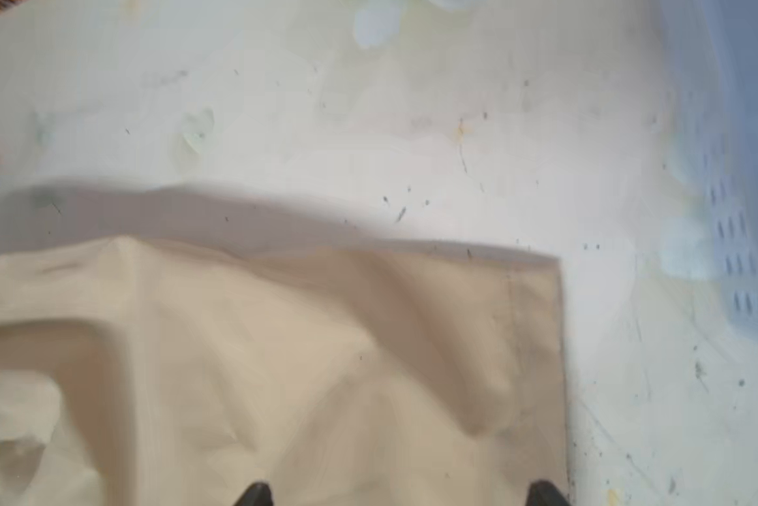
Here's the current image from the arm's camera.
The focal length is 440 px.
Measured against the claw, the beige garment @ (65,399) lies left.
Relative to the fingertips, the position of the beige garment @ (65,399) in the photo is higher.
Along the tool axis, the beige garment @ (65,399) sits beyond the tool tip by 0.152 metres.
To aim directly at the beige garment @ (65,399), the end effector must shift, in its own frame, down.
